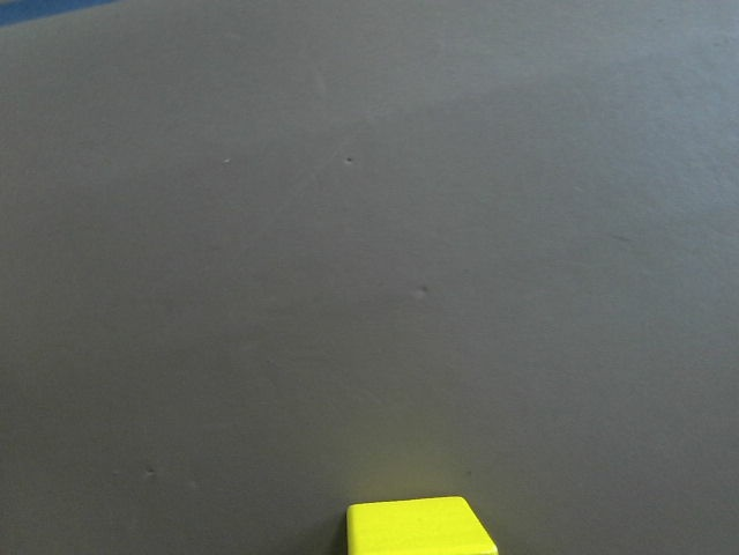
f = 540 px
Quick check: how far is the spot at pixel (532, 390) from the spot at pixel (136, 238)? Use cm. A rough figure will do. Spell it out. -> eighteen centimetres
What is the direct line distance between the spot at pixel (516, 140) and the spot at pixel (2, 396)? Use cm. A rough figure will do. Spell it out. -> twenty-four centimetres
Estimate the camera's range to the spot at pixel (133, 116). Use cm. A rough figure will do. Spell it out. -> twenty-three centimetres
Straight-line distance, the spot at pixel (133, 116) to the spot at pixel (447, 355)? Use cm. A rough figure will do. Spell it out. -> seventeen centimetres
What's the depth of the spot at pixel (2, 396) in this frame? Use cm. A rough figure will do. Spell it out. -> twenty-two centimetres
